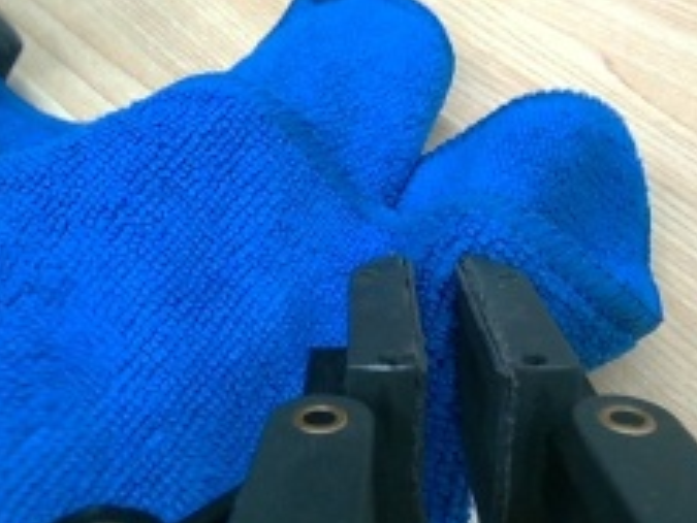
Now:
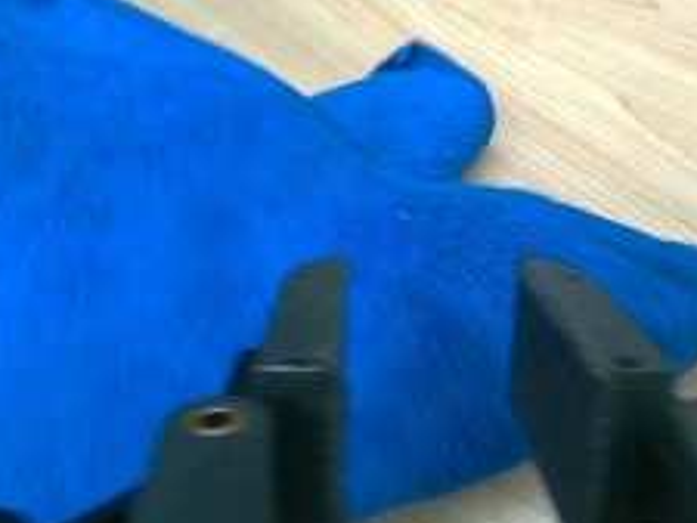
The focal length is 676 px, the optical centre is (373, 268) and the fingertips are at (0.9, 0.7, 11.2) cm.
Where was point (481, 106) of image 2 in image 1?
[439, 44]
